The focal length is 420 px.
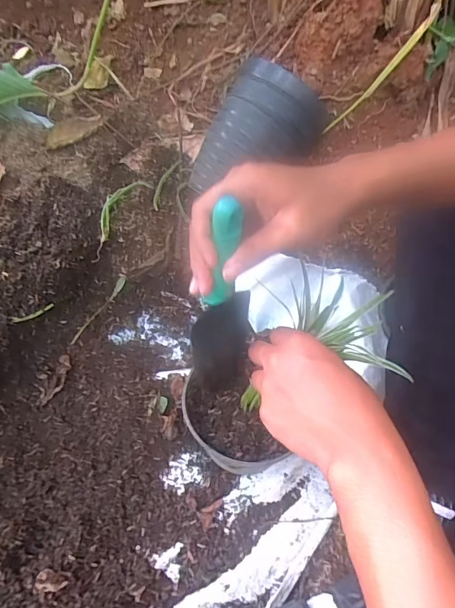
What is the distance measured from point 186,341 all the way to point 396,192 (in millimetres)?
332

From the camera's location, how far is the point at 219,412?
44.0 cm

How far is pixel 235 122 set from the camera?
1.793ft

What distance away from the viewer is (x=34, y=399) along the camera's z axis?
0.50 metres

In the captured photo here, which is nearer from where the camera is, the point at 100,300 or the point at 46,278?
the point at 46,278

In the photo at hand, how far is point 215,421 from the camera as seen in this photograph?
1.427 ft

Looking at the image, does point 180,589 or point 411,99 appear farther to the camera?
point 411,99

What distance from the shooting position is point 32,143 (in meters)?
0.66

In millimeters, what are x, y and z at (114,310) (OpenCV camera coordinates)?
(-156, 9, 577)

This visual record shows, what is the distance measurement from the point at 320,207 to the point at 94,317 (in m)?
0.36

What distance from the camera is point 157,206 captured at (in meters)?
0.61

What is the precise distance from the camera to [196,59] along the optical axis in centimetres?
73.2

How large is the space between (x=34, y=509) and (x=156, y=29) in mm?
816

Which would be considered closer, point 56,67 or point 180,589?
point 180,589

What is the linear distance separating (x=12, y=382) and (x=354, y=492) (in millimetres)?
407

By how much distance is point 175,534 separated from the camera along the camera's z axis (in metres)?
0.45

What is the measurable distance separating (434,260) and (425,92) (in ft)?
1.25

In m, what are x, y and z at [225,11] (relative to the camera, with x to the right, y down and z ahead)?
(-0.004, -0.539, 0.766)

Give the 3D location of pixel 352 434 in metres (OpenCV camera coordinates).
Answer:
(0.085, 0.089, 0.292)

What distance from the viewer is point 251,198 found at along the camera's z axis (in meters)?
0.31

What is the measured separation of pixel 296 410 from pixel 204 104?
0.59 metres

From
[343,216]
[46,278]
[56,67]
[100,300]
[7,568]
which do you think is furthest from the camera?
[56,67]

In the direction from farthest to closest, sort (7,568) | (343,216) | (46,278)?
1. (46,278)
2. (7,568)
3. (343,216)
